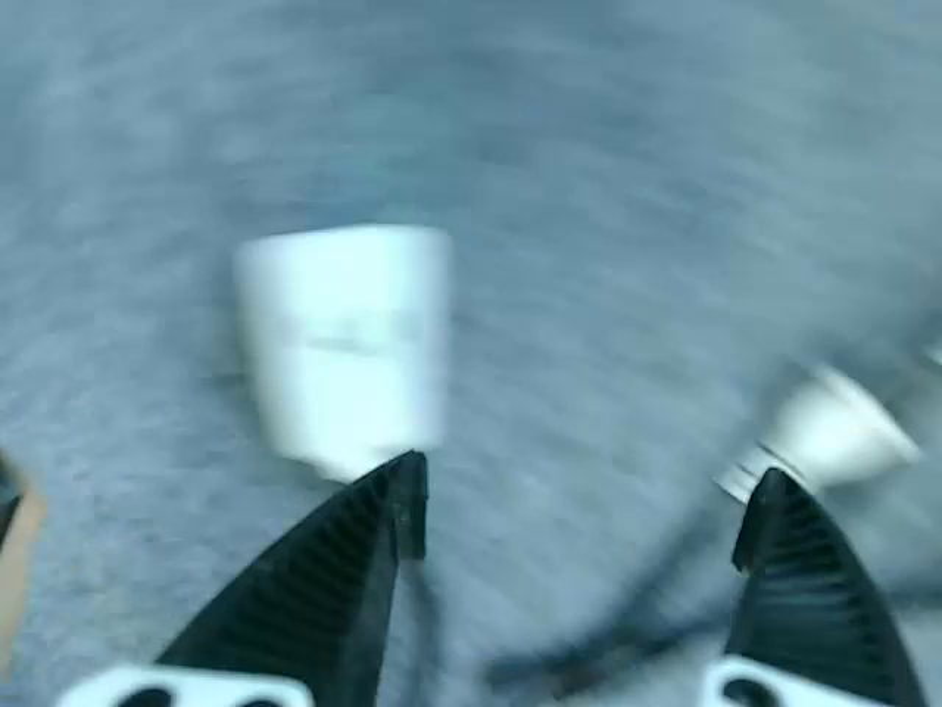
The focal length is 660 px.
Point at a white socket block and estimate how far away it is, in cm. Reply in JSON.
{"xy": [345, 305], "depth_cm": 14.9}
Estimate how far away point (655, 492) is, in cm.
16.1
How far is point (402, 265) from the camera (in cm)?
14.7
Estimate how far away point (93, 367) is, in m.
0.150
